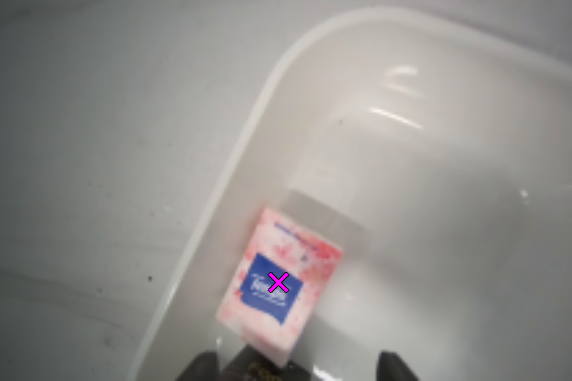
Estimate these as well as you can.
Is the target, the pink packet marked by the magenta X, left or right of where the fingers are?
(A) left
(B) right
A
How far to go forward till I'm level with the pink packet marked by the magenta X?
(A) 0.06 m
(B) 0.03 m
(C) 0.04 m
A
